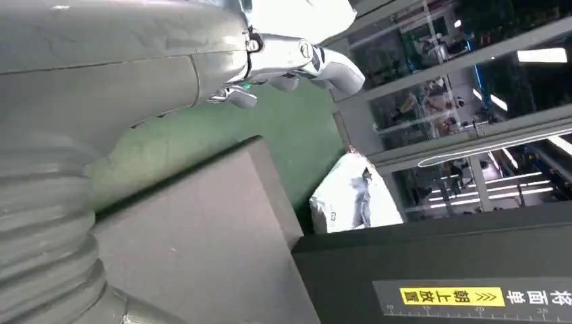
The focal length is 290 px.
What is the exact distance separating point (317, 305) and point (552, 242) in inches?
8.76

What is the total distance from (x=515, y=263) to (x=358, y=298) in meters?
0.142

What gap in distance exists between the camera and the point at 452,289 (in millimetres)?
248

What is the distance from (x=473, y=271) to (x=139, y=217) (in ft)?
0.845

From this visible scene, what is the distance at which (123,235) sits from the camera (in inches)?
6.63

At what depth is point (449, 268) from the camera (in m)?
0.243

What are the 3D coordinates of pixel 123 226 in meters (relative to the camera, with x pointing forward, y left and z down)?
(0.170, 0.100, 0.038)

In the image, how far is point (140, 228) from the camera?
17.8cm

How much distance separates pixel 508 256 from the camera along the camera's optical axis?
0.220 meters

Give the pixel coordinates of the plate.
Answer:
(203, 236)

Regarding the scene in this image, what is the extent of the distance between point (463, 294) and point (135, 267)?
0.257 m

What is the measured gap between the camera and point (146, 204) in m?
0.186

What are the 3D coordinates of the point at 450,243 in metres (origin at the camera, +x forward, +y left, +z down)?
(0.237, -0.132, 0.066)

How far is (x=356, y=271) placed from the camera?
285 millimetres

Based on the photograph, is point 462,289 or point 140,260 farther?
point 462,289

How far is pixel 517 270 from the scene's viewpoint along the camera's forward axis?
221 millimetres

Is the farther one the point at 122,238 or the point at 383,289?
the point at 383,289
